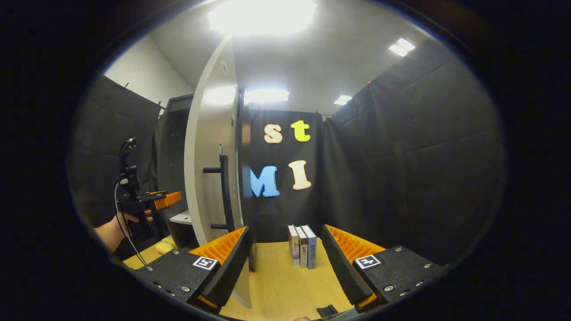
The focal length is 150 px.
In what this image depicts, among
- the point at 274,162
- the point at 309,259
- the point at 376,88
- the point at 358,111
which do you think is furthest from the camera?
the point at 274,162

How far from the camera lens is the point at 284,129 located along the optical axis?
1.30m

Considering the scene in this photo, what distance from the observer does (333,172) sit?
111.8 centimetres

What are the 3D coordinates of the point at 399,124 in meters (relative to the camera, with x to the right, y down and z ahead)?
(0.555, -0.218, 0.513)

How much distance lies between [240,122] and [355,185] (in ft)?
2.67

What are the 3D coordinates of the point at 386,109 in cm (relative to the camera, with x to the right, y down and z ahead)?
(54.7, -33.9, 58.1)

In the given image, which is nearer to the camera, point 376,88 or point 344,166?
point 376,88

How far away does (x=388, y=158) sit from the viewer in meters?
0.60

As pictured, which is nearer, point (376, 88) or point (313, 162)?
point (376, 88)

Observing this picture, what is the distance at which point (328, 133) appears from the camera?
128.6 centimetres

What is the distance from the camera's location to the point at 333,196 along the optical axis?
1.03 meters

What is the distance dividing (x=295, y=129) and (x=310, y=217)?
0.92m

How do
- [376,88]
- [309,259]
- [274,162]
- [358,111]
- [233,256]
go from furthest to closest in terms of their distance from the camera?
[274,162] → [358,111] → [376,88] → [309,259] → [233,256]

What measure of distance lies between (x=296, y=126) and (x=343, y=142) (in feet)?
1.67

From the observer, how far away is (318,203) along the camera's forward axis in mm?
1118

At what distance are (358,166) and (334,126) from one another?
531mm

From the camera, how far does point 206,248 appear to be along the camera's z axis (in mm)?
81

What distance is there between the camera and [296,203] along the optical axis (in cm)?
108.7

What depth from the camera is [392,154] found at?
0.57m

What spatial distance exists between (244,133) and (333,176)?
835 millimetres

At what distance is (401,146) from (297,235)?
0.66 meters

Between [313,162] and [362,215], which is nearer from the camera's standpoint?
[362,215]

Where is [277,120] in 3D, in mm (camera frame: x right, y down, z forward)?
(-90, -477, 1319)
